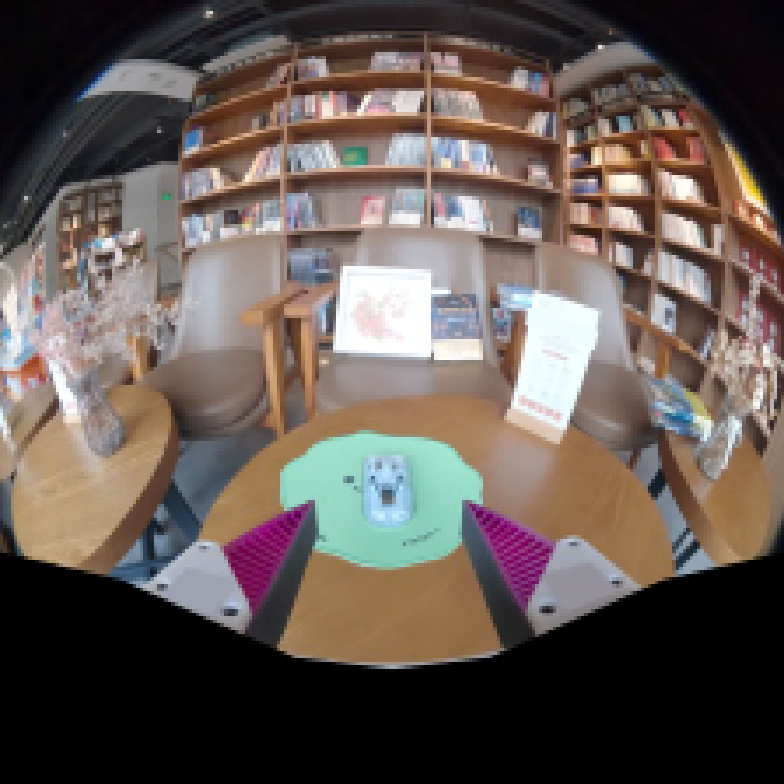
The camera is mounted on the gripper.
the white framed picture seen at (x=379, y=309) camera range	94.7 cm
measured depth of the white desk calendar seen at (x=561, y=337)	39.1 cm
